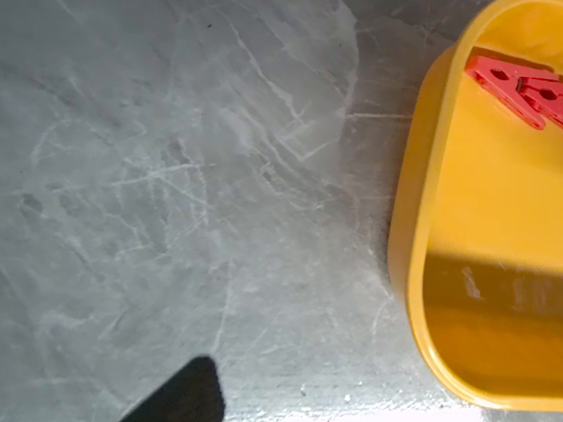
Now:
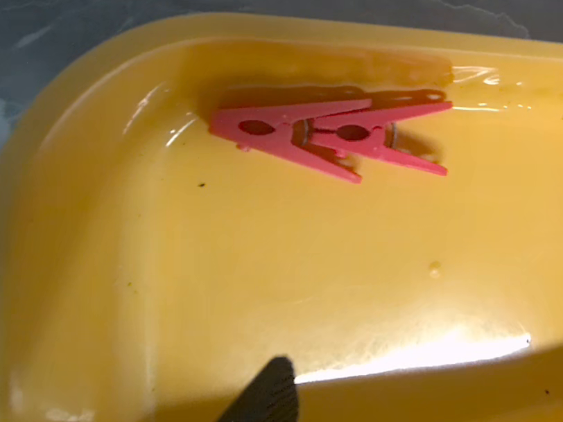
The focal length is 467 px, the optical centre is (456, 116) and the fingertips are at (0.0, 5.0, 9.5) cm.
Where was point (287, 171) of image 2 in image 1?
[506, 108]
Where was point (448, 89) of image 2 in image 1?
out of view
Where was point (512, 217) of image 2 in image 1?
out of view
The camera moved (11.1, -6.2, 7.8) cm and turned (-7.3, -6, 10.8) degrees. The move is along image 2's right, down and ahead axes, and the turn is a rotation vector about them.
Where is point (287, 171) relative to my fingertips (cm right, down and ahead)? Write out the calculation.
In image 1: (506, 108)
Lens distortion: small
With the camera's turn undone = (506, 108) rotated by (7.3, 6, -10.8) degrees = (549, 33)
Disparity in x = 549 - 287 = 262 px
Pixels from centre = 549 - 456 = 93 px
Depth = (focal length * move right - pixels from centre * move ahead) / disparity = (467 * 11.1 - 93 * 7.8) / 262 = (5183.7 - 725.4) / 262 = 4458.3 / 262 = 17.0 cm
Right of the camera = (x - centre x) * depth / focal length = (287 - 456) * 17.0 / 467 = -6.2 cm
Down from the camera = (y - centre y) * depth / focal length = (171 - 116) * 17.0 / 467 = 2.0 cm
From the fingertips = (right, down, depth) - fingertips = (-6.2, 2.0, 17.0) - (0.0, 5.0, 9.5) = (-6.2, -3.0, 7.5) cm
Between the fingers? no
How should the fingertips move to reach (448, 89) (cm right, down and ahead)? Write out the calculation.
In image 1: out of view, so can't triangulate
Estimated depth: about 18.6 cm
Right of the camera = (x - centre x) * depth / focal length = (448 - 456) * 18.6 / 467 = -0.3 cm
Down from the camera = (y - centre y) * depth / focal length = (89 - 116) * 18.6 / 467 = -1.1 cm
From the fingertips = (right, down, depth) - fingertips = (-0.3, -1.1, 18.6) - (0.0, 5.0, 9.5) = (-0.3, -6.1, 9.1) cm
Between the fingers? no
